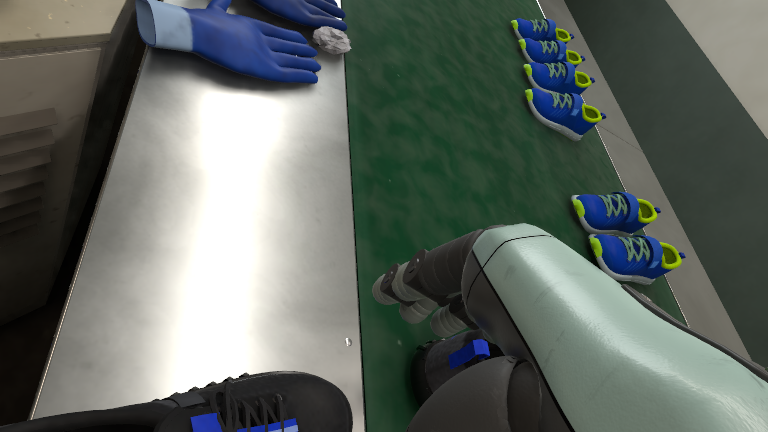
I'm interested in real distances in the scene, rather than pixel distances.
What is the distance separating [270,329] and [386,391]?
127mm

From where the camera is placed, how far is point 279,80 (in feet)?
1.827

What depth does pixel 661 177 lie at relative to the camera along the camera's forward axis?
2374 mm

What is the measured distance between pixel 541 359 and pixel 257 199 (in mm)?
407

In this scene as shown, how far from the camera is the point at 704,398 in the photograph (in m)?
0.067

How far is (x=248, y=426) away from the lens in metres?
0.272

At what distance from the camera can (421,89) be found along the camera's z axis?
0.777m

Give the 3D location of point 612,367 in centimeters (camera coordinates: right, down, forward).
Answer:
(3.8, 2.5, 7.7)

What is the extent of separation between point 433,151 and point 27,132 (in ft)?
1.638

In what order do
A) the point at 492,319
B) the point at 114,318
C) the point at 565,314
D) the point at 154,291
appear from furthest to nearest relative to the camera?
the point at 154,291
the point at 114,318
the point at 492,319
the point at 565,314

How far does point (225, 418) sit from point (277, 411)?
0.054 m

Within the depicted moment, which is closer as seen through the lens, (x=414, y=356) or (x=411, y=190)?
(x=414, y=356)

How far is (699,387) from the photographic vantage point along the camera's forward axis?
6.9 centimetres

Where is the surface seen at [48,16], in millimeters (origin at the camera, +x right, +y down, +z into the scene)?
(-311, -185, 433)

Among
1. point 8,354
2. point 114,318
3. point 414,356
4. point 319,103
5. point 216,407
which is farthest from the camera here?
point 8,354

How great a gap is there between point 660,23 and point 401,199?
8.957ft

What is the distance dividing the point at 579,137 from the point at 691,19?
6.687 ft

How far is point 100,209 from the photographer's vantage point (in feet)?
1.215

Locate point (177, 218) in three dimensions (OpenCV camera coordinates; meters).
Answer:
(-0.179, 0.002, 0.404)

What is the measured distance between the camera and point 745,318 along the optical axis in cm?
192.8

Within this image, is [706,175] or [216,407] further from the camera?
[706,175]

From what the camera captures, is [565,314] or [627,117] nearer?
[565,314]

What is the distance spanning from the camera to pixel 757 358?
186.1 cm
